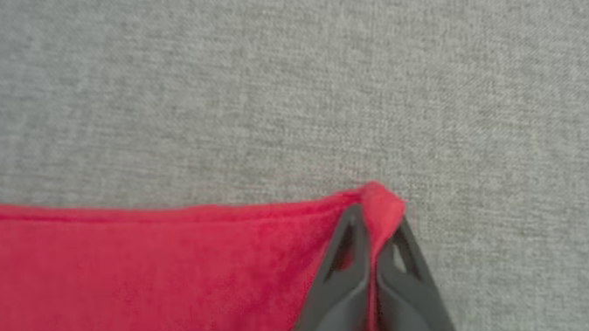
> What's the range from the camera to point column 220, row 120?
About 10.8 cm from the camera.
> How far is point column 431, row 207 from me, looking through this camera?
10.4 cm or so.
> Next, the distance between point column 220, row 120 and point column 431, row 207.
About 5.6 cm, straight-line.
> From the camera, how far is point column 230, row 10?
Approximately 11.8 cm.
